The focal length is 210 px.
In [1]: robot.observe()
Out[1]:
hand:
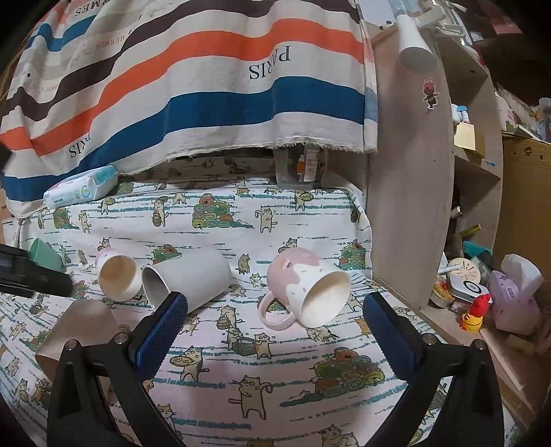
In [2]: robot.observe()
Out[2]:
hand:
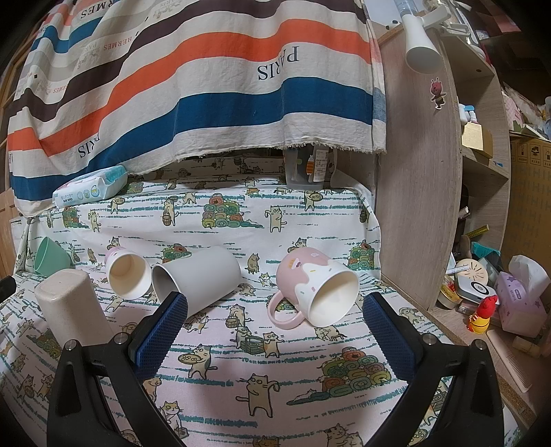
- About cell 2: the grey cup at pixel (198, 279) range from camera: 24 cm
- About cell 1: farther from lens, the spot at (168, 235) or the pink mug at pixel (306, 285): The spot at (168, 235)
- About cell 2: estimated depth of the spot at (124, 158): 38 cm
